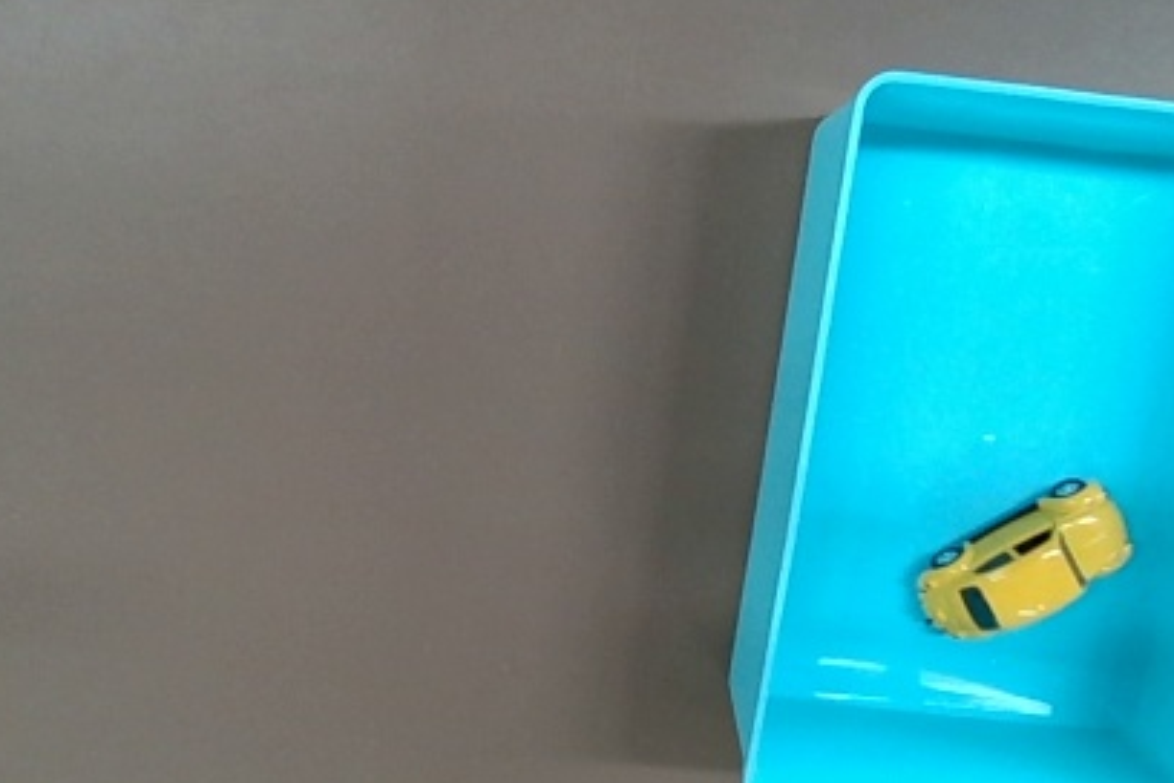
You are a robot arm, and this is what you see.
From this photo, how wide is the car @ column 1034, row 559? A rough figure will do. -> 0.05 meters
real length of the car @ column 1034, row 559? A rough figure will do. -> 0.10 meters
I want to know how far the car @ column 1034, row 559 is from the camera. A rough figure will do. -> 0.54 meters
